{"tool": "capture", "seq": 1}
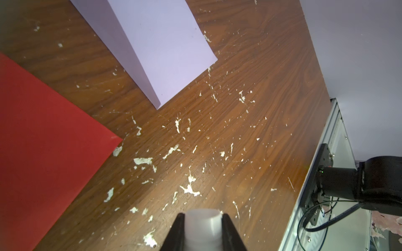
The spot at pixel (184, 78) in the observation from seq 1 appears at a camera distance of 0.165 metres.
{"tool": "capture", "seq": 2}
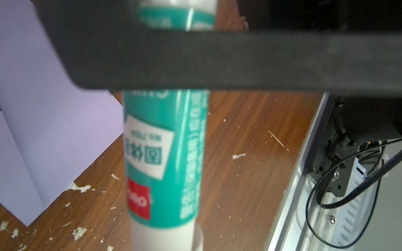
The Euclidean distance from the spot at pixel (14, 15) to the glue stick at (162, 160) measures 0.187 metres.
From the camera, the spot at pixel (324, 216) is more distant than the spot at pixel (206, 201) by 0.086 metres.
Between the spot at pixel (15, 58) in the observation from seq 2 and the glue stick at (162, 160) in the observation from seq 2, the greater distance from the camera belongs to the spot at pixel (15, 58) in the observation from seq 2.
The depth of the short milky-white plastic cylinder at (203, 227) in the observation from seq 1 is 0.071 metres.
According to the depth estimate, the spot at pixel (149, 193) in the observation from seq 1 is 0.135 metres from the camera.
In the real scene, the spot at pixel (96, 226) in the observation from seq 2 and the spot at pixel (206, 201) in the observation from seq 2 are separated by 0.105 metres, point to point.
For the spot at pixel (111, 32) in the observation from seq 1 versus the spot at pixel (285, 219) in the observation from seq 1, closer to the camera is the spot at pixel (111, 32) in the observation from seq 1.
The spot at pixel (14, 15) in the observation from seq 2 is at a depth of 0.151 metres.
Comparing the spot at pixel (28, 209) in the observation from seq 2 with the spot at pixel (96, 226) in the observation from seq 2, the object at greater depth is the spot at pixel (96, 226) in the observation from seq 2.
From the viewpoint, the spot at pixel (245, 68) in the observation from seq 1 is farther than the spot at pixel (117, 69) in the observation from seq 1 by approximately 0.102 metres.
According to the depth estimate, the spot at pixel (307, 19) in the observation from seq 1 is 0.392 metres from the camera.
